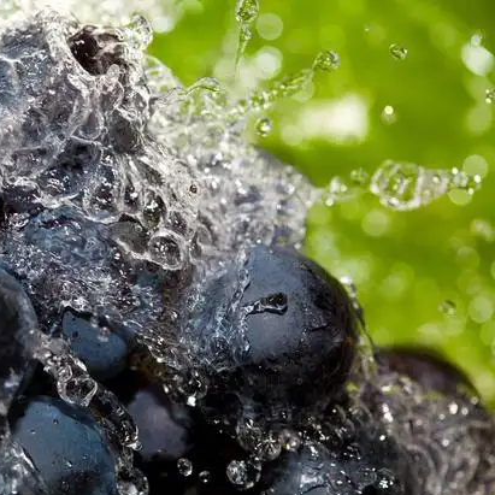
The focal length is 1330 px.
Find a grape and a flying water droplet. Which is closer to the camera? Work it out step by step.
Grape: pixel (275, 335), depth ≈ 13.6 cm
Flying water droplet: pixel (417, 184), depth ≈ 17.2 cm
Depths: 13.6 < 17.2
Closer: grape
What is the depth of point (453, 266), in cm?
17.3
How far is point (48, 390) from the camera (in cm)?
13.3
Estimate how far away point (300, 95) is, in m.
0.17
